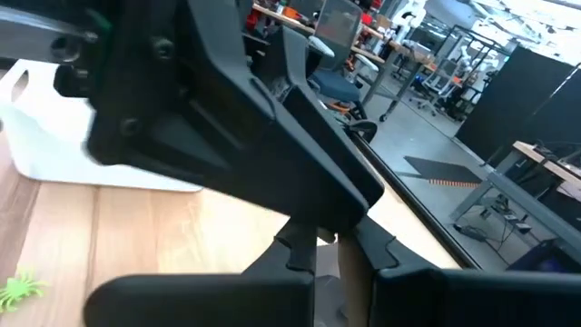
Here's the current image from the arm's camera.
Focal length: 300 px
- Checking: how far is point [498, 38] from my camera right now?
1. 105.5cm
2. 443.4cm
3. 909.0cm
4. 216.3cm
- 2
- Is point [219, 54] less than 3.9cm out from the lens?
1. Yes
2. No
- 2
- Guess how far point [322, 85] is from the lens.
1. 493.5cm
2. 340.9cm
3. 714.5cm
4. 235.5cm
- 4
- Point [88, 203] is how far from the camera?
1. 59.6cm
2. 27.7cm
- 2
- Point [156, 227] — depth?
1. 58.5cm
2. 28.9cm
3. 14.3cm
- 2
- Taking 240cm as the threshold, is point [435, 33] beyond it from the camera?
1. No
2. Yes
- 2
